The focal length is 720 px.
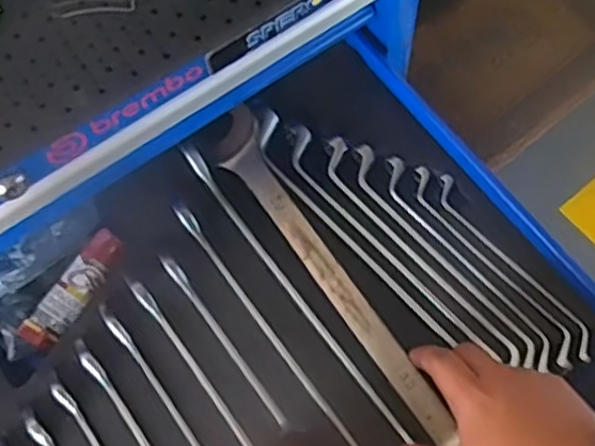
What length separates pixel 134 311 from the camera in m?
0.541

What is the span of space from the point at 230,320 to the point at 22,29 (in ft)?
0.800

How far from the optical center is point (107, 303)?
1.781ft

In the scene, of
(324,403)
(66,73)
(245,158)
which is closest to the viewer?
(66,73)

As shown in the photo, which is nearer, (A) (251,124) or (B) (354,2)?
(B) (354,2)

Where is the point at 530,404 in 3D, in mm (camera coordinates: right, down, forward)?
(144, 113, 437)

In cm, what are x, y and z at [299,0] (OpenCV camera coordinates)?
(0.1, -14.8, 47.7)

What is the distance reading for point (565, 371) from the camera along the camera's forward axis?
517 mm

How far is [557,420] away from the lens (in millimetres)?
433

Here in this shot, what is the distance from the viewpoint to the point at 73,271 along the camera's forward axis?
0.559 m

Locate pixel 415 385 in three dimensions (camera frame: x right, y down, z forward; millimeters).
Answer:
(84, 116, 505)

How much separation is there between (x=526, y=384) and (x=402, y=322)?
0.107 metres

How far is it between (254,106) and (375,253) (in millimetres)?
161

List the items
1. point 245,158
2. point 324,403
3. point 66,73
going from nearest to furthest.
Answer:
point 66,73 → point 324,403 → point 245,158

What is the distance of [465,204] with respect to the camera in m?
0.574

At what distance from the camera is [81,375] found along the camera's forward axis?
526 millimetres

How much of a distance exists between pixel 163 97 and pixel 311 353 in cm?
21.0

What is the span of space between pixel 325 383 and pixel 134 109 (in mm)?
232

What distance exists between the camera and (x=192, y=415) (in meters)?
0.523

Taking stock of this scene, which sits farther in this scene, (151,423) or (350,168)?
(350,168)

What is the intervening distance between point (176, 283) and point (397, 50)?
26.9 cm

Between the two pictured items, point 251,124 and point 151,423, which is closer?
point 151,423

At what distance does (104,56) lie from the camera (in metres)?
0.444
